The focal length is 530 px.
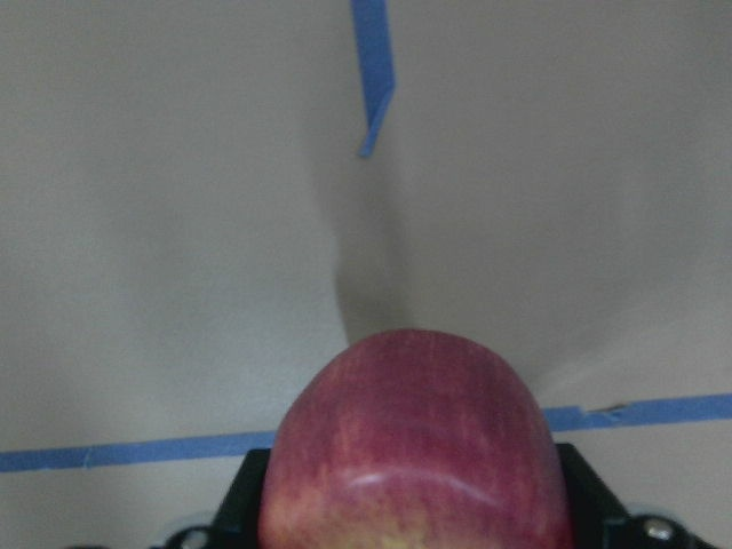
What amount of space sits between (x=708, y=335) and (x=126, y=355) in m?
0.20

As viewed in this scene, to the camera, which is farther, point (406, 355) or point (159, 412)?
point (159, 412)

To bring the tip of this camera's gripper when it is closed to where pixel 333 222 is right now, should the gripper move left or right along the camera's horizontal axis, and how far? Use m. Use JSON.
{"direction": "left", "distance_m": 0.023}

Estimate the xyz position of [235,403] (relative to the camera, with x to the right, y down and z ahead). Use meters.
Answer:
(-0.051, 0.049, 0.195)

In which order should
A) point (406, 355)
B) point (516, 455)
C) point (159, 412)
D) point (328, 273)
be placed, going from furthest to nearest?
point (159, 412) → point (328, 273) → point (406, 355) → point (516, 455)

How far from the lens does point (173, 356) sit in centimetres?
19.1

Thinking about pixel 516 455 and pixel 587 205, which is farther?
pixel 587 205

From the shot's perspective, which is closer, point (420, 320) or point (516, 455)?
point (516, 455)

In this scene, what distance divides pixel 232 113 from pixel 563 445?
0.446ft

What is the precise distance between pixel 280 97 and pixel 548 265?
97mm

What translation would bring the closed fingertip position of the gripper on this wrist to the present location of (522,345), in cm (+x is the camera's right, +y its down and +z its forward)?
(3.9, -3.5, 1.6)

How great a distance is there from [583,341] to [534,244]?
0.04 metres

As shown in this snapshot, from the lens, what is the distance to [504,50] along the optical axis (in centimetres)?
14.7

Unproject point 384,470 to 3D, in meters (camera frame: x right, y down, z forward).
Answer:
(0.003, 0.046, 0.122)

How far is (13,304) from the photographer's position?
0.19 metres

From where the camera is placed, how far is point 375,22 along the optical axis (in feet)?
0.49

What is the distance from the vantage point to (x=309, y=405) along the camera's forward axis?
145mm

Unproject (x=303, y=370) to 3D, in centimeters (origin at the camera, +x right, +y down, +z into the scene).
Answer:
(-2.5, 3.5, 18.7)

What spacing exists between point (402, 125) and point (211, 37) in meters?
0.06

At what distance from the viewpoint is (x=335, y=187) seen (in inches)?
6.49

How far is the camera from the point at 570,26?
14.4 cm

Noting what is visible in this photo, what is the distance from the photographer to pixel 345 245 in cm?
17.1

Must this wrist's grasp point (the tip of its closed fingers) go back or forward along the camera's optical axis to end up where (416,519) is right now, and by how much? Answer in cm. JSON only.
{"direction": "back", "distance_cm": 4.0}

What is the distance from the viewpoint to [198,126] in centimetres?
16.3

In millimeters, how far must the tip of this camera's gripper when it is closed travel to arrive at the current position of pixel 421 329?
42

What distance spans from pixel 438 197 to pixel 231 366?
9.5 cm

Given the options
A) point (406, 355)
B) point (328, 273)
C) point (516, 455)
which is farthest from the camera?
point (328, 273)
